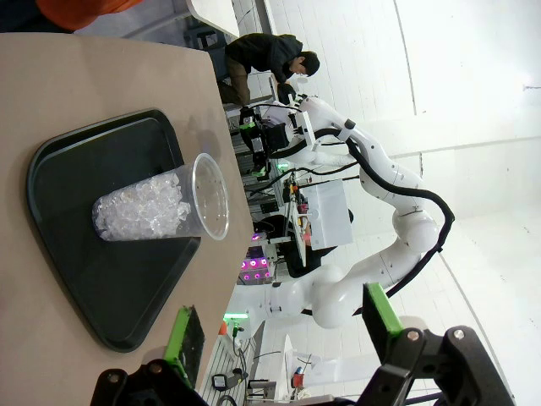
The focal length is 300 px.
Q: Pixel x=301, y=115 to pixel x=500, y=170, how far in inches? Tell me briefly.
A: Best guess: 177.7 inches.
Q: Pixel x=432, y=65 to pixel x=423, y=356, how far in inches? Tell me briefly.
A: Best guess: 167.7 inches.
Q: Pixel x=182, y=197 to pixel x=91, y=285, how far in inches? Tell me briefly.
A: Best guess: 6.2 inches.
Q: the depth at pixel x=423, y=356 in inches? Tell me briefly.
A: 3.6 inches from the camera.
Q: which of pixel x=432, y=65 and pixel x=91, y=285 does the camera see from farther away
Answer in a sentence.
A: That would be pixel x=432, y=65.
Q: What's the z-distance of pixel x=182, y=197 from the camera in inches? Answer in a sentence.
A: It's about 11.1 inches away.
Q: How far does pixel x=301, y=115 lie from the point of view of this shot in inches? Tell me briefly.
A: Depth: 25.7 inches.
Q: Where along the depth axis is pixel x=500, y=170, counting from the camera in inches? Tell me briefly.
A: Somewhere near 145.0 inches.
